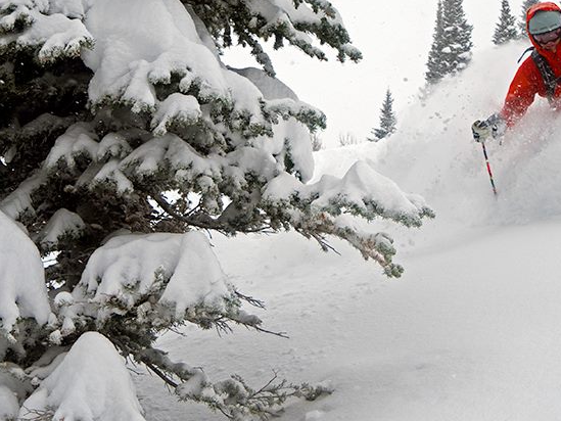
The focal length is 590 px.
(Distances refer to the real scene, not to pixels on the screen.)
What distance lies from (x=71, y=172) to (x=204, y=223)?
1.16m

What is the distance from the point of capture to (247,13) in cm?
501

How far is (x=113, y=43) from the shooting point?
3.92 meters

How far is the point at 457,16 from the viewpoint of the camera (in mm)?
32270

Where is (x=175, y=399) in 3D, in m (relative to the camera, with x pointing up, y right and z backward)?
(-1.75, -0.95, -5.83)

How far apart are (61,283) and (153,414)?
1519 millimetres

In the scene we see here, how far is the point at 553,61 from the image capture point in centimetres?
941

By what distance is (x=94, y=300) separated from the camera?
3730mm

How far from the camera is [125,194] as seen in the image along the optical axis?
405cm

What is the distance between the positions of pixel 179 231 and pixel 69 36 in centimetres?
178

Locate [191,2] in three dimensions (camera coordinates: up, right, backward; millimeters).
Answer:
(1810, -746, -5045)

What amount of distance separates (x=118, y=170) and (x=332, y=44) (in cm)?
216

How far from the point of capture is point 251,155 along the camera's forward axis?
178 inches

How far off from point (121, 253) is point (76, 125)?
1.18 meters

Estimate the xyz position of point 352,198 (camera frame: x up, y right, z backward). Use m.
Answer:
(0.09, 0.53, -4.18)

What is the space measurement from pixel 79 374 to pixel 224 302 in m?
0.87

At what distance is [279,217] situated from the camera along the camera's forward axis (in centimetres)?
449

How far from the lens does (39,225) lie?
497 centimetres
